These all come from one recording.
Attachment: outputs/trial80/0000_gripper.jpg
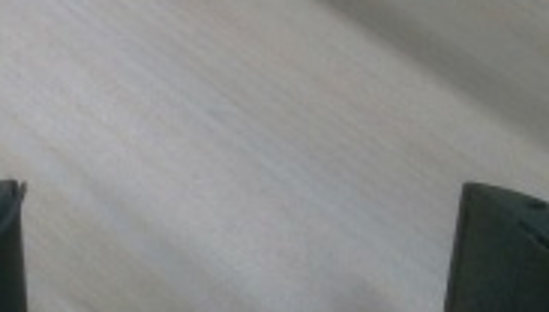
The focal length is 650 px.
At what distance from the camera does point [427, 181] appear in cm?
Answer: 13.9 centimeters
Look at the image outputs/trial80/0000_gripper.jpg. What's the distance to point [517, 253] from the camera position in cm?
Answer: 8.7 centimeters
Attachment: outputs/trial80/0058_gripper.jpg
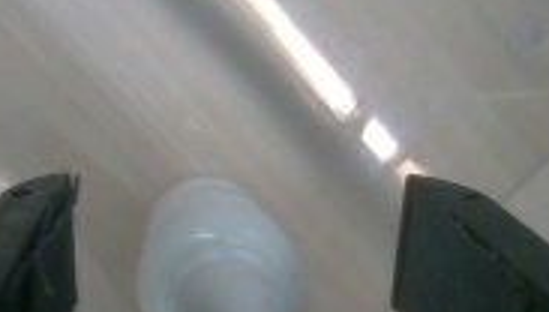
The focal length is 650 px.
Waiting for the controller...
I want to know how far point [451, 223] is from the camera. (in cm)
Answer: 9.2 centimeters
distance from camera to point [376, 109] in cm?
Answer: 18.2 centimeters
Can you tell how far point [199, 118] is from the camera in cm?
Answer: 17.2 centimeters
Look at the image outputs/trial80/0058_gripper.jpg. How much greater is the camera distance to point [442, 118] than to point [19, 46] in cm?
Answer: 2.4 centimeters
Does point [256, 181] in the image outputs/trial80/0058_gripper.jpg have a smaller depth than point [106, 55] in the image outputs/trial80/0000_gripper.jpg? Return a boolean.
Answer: false
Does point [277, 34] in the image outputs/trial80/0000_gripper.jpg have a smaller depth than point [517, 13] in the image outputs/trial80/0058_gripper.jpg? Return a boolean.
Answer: true
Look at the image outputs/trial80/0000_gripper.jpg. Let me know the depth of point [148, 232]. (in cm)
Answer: 12.7 centimeters
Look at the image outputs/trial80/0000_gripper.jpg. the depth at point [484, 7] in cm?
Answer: 15.7 centimeters
